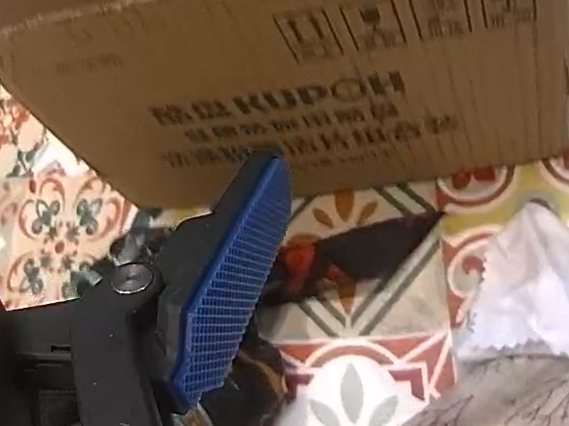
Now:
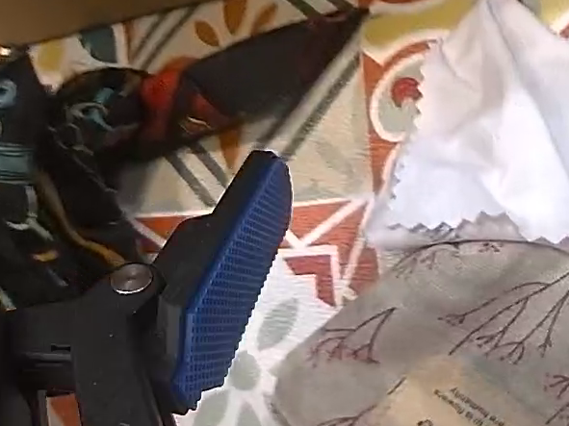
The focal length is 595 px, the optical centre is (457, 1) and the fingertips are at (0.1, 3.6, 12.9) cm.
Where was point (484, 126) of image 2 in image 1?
[527, 290]
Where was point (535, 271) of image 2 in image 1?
[559, 373]
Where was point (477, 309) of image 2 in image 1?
[522, 395]
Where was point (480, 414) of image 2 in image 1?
out of view
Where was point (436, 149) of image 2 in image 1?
[497, 303]
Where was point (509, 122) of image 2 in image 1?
[542, 287]
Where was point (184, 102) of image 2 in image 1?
[319, 268]
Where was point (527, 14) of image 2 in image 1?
[551, 217]
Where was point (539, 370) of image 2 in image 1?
out of view
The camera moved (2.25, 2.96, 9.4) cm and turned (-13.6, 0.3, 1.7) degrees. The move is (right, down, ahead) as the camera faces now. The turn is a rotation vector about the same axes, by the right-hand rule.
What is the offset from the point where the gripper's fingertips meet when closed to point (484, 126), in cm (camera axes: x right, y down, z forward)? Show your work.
In image 1: (527, 290)
Lens distortion: too large to triangulate
Depth by eye ≈ 13.9 cm
Right of the camera = (x - centre x) * depth / focal length = (484 - 457) * 13.9 / 595 = 0.6 cm
Down from the camera = (y - centre y) * depth / focal length = (126 - 1) * 13.9 / 595 = 2.9 cm
From the fingertips = (right, down, depth) - fingertips = (0.6, 2.9, 13.9) - (0.1, 3.6, 12.9) = (0.5, -0.7, 1.0) cm
Between the fingers? maybe
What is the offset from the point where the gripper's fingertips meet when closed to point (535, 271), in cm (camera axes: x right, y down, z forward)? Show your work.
In image 1: (559, 373)
Lens distortion: too large to triangulate
Depth by eye ≈ 12.0 cm
Right of the camera ≈ 1.7 cm
Down from the camera ≈ 5.9 cm
From the fingertips = (right, down, depth) - fingertips = (1.7, 5.9, 12.0) - (0.1, 3.6, 12.9) = (1.6, 2.3, -0.9) cm
Between the fingers? no
